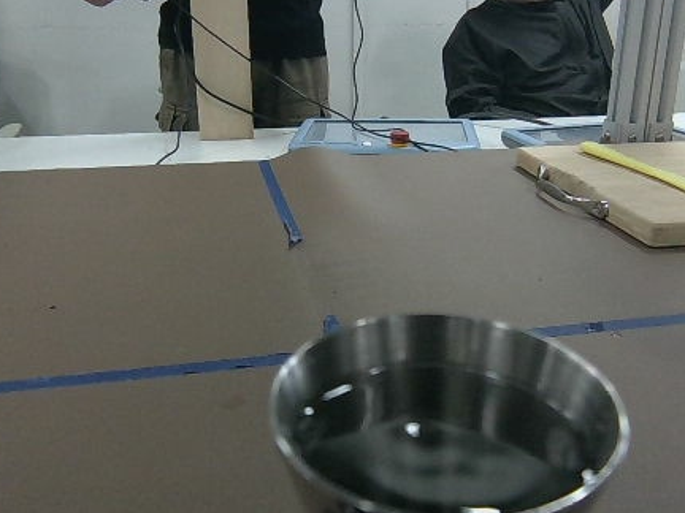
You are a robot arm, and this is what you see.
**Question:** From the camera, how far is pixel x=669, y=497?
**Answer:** 26.0 centimeters

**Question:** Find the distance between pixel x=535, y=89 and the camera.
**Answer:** 188.8 centimeters

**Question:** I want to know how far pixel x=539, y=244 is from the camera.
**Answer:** 50.2 centimeters

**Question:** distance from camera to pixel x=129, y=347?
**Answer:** 36.7 centimeters

